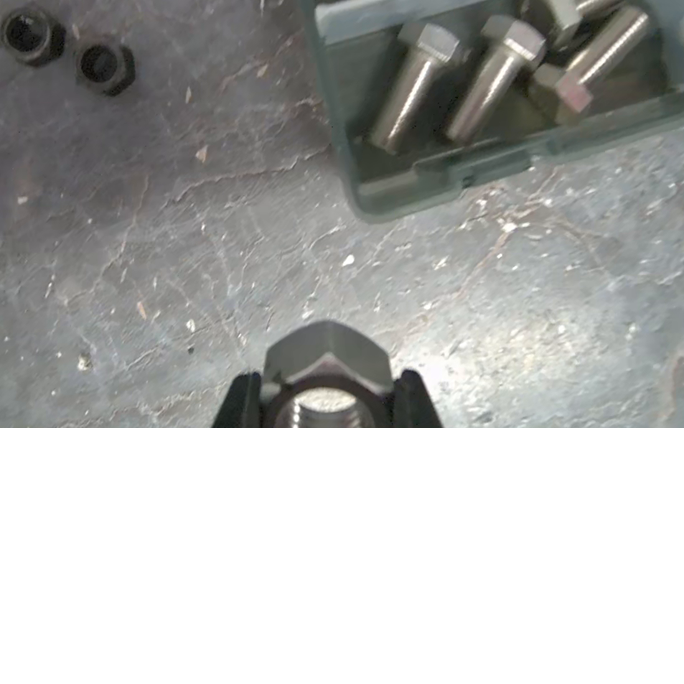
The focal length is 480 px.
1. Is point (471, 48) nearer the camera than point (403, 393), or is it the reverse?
point (403, 393)
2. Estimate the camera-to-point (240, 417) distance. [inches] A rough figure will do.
3 inches
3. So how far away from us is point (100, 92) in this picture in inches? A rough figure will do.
7 inches
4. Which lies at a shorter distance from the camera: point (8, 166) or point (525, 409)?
point (8, 166)
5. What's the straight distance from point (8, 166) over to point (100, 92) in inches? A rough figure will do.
2 inches
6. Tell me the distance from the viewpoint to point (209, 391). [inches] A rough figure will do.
8 inches
